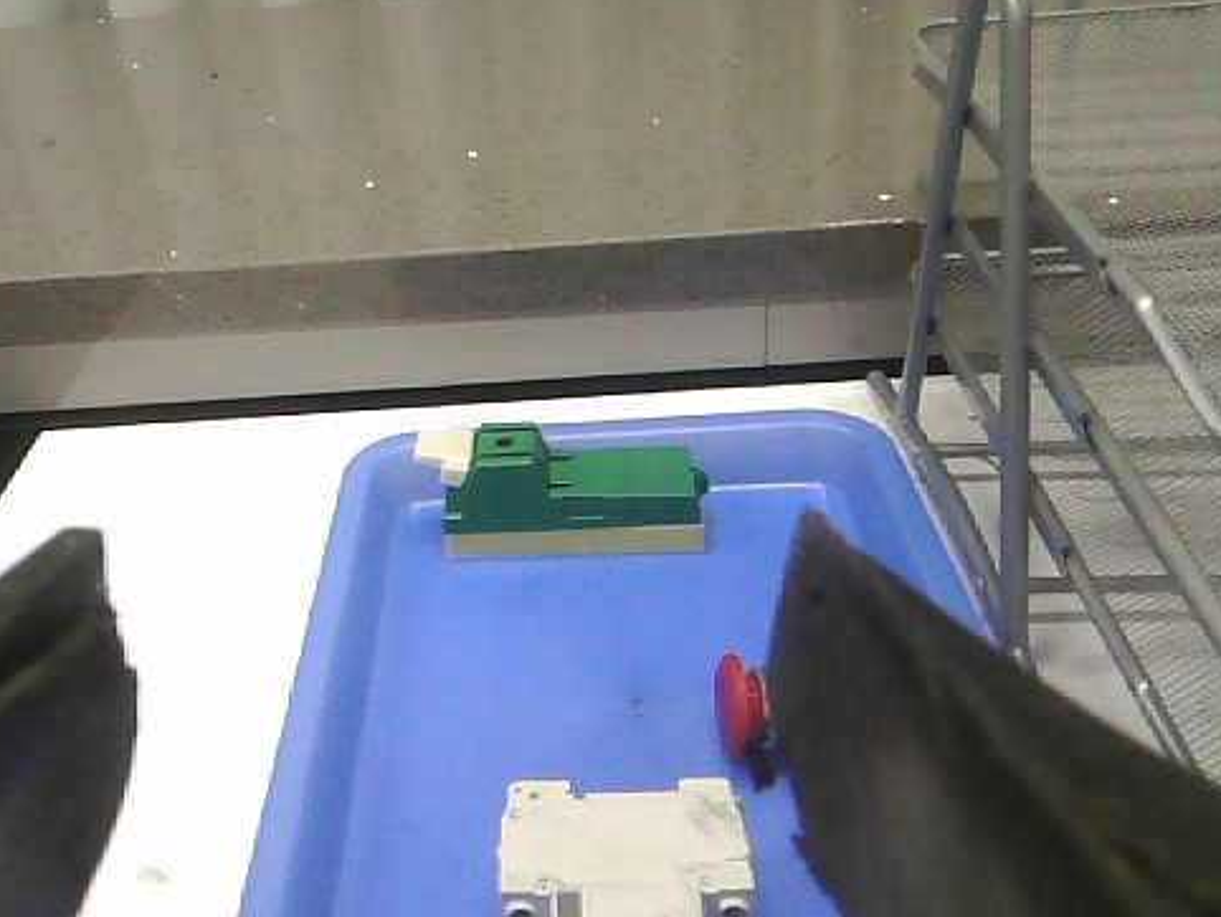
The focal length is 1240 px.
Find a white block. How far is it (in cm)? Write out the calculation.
Position in the image: (632, 870)
Opposite edges: (500, 891), (753, 887)
Span in the image = √((753 - 500)² + (891 - 887)²) = 253 px
Physical span ≈ 7.5 cm
Distance from the camera = focal length × physical span / span in the image = 1240 × 7.5 / 253 = 36.8 cm
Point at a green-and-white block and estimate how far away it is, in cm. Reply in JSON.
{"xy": [576, 495], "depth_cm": 56.1}
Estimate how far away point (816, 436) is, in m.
0.596
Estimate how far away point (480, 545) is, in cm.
57.4
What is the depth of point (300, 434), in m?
0.697
